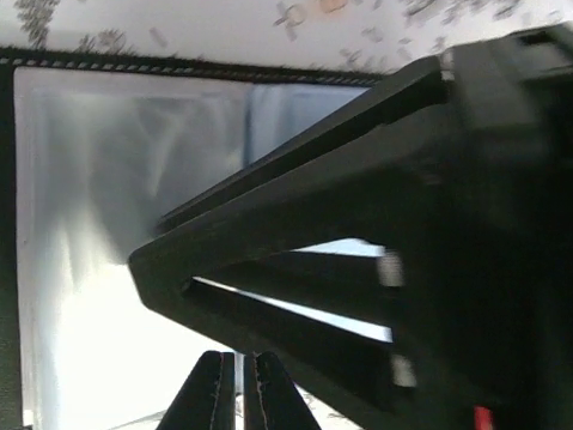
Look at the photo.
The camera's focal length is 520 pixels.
Find the distance between the spot at pixel x=436, y=260 and the camera. Use inches.
=> 3.2 inches
the spot at pixel x=365, y=82 further than 17 inches from cam
True or false?
=> False
Compute the norm of the vector from the spot at pixel x=568, y=71 to the spot at pixel x=14, y=121. Use inches.
=> 4.7 inches
the depth at the spot at pixel x=373, y=12? Use inches.
=> 6.6 inches
Guess how far the spot at pixel x=568, y=71 is from the lens. Use inches.
=> 3.4 inches
Tell me the distance between the spot at pixel x=436, y=260 and the spot at pixel x=35, y=375. Use inches.
=> 4.5 inches
